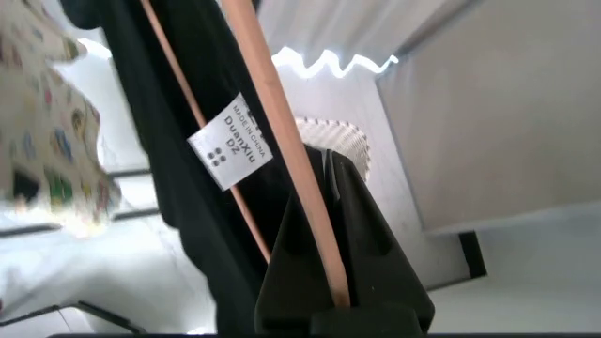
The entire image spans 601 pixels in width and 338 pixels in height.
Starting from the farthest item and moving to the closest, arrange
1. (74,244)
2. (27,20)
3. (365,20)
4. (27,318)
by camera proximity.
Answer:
(365,20) → (74,244) → (27,318) → (27,20)

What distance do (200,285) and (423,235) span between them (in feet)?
3.17

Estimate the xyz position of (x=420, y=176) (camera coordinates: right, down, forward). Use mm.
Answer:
(550, 33, 1374)

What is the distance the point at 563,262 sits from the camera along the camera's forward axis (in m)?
1.05

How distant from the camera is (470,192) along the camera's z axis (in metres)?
1.18

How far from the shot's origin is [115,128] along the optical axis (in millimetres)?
1046

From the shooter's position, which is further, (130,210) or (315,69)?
(315,69)

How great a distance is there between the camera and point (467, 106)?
3.831ft

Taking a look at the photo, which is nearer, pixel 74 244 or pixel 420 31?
pixel 74 244

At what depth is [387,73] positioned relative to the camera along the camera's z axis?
1502 millimetres

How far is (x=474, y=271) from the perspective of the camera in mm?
1366

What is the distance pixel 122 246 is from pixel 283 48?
97.1 centimetres

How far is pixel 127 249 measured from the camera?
3.201 feet

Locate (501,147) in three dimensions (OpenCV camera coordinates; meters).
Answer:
(0.719, -0.073, 1.069)

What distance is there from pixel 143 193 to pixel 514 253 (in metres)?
1.42

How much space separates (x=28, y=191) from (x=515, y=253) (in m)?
1.48

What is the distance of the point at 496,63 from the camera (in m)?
1.06

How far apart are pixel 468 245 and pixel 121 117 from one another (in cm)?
152.7

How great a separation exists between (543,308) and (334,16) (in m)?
1.27

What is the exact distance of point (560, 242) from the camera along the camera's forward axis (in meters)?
1.06

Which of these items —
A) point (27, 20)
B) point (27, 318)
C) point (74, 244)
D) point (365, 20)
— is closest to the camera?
point (27, 20)

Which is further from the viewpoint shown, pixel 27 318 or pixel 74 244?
pixel 74 244

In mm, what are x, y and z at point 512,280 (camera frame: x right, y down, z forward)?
(862, 449, 1214)
